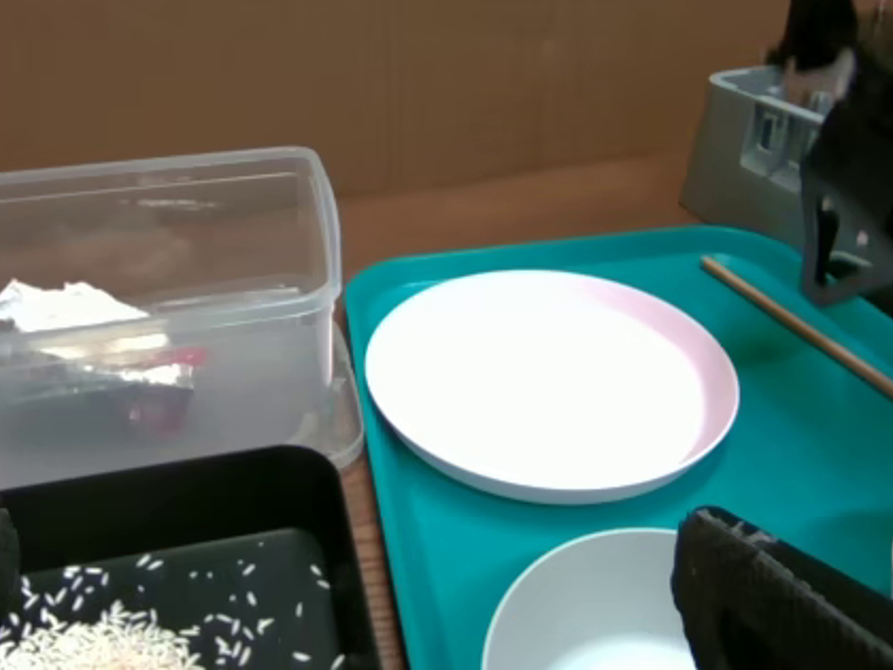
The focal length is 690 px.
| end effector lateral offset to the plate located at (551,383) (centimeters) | 11 to the right |
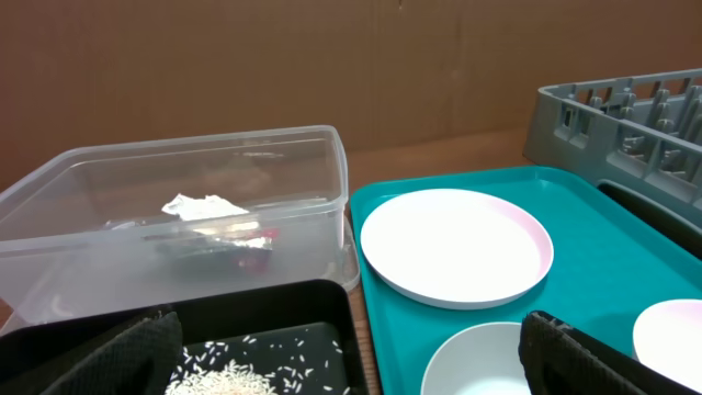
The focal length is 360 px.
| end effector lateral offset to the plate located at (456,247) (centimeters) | 11 to the right |
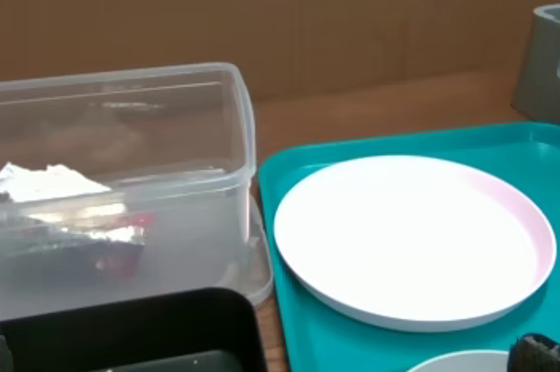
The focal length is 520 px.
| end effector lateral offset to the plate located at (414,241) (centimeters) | 11 to the right |
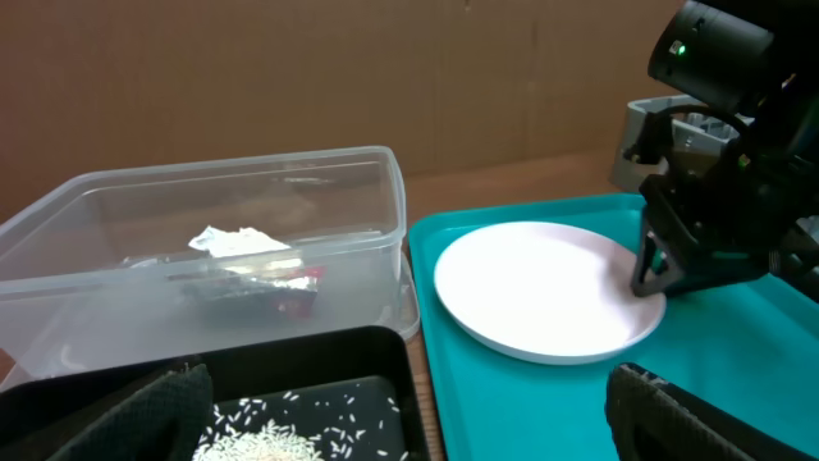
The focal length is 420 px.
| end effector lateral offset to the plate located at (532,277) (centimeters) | 11 to the right |
